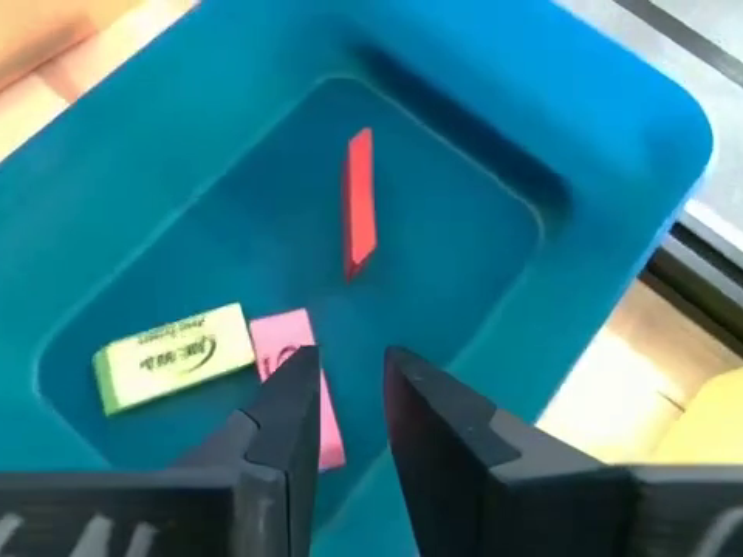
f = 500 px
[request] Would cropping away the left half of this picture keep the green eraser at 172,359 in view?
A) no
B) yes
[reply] A
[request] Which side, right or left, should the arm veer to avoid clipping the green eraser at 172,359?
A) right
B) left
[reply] A
